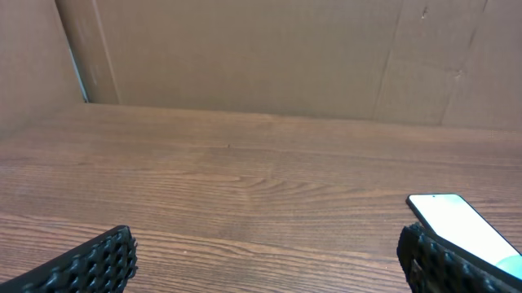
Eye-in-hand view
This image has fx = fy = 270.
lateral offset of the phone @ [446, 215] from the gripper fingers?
233 mm to the right.
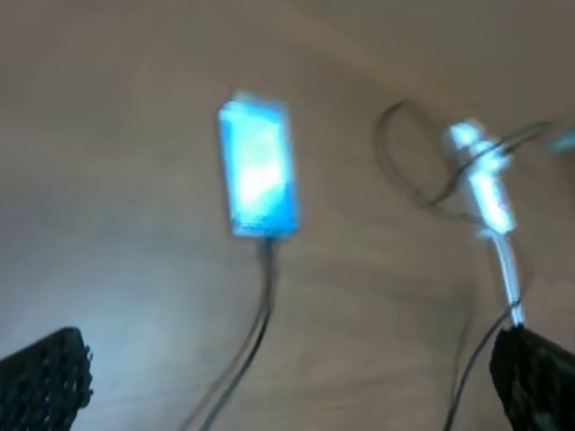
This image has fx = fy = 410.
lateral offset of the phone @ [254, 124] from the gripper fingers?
32 mm to the left.
